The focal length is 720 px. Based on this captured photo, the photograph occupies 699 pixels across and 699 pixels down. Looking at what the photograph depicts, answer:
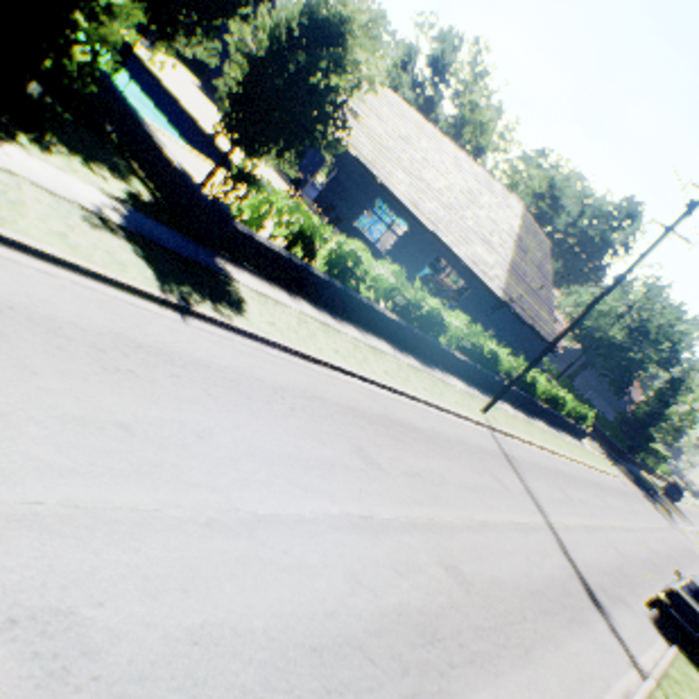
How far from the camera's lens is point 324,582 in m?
8.42

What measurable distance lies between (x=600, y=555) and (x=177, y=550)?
18834 mm

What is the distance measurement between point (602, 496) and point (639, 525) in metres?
3.43

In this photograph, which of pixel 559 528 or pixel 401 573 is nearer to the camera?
pixel 401 573

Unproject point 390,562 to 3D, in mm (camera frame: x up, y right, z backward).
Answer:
(-3064, 594, -10242)

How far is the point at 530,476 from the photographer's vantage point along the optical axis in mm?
24249

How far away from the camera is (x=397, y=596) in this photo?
9.53 metres

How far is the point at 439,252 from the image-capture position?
35917 mm

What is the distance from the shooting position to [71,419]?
287 inches

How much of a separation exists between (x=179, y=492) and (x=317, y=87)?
1103 centimetres

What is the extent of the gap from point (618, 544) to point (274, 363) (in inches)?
747

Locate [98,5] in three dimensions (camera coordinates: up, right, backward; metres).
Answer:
(6.14, -4.49, -13.36)

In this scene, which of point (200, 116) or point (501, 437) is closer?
point (501, 437)

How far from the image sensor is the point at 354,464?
12334 mm

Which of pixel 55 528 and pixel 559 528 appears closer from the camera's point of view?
pixel 55 528

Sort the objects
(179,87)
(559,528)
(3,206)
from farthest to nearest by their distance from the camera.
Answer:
(179,87)
(559,528)
(3,206)

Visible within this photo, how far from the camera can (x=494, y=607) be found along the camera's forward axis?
39.0ft

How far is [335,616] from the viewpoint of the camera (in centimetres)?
800

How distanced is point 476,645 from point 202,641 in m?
5.37

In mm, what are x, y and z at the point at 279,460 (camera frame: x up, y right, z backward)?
(-1588, -984, -10218)

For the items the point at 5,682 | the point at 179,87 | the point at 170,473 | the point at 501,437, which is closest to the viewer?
the point at 5,682

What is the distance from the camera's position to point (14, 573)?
206 inches

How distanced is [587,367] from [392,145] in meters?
37.8
